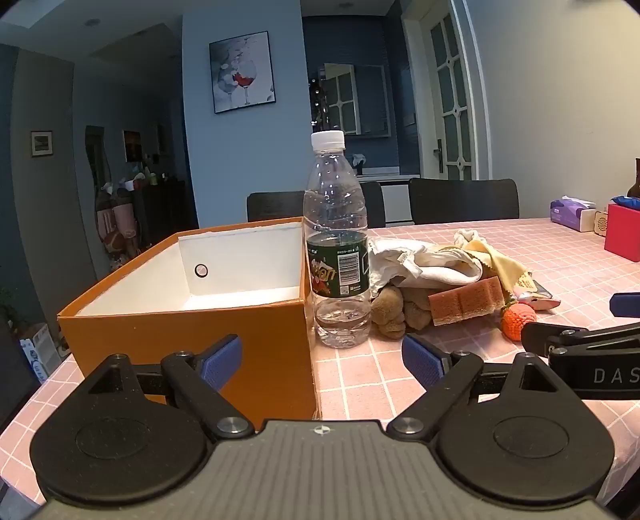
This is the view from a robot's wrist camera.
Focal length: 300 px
[INFO] distance the surface at (85, 147) to the surface at (294, 265): 2.766 metres
[INFO] viewer distance to the surface at (140, 271): 0.321 metres
[INFO] the surface at (327, 241) depth (from camera): 0.279 metres
[INFO] the surface at (294, 265) depth: 0.465 metres
[INFO] the surface at (85, 147) distance from lens: 1.901 metres
[INFO] Euclidean distance the surface at (171, 78) to the surface at (140, 271): 3.860 metres
[INFO] deeper object, the surface at (171, 78) vs the surface at (121, 295): the surface at (171, 78)
